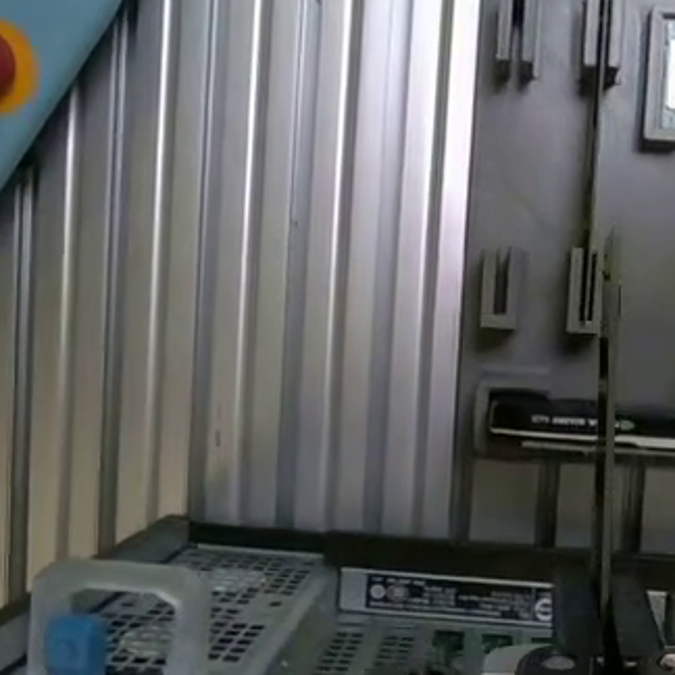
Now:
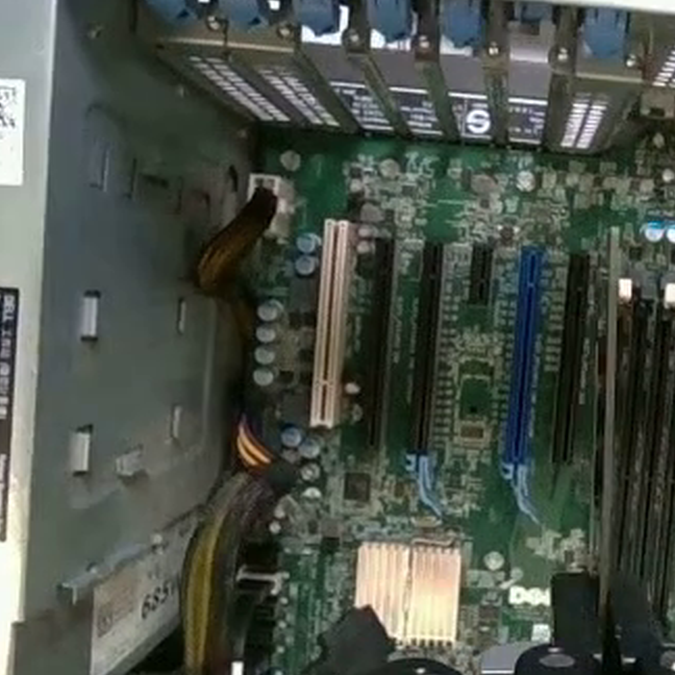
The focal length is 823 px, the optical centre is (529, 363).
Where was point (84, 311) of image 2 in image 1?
out of view
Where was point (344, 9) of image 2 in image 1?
out of view
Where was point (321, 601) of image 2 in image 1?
out of view
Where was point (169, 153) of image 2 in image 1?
out of view
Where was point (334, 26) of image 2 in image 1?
out of view
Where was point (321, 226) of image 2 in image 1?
out of view
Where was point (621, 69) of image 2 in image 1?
out of view
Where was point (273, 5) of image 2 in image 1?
out of view
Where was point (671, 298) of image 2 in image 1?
out of view
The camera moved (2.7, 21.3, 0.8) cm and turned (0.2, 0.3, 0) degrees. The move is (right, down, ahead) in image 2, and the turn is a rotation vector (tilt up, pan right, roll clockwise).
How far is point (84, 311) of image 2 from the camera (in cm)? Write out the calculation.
Same point in image 1: out of view, so can't triangulate
Depth: about 22.9 cm
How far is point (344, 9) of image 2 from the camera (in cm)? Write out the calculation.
Same point in image 1: out of view, so can't triangulate
Depth: about 23.3 cm
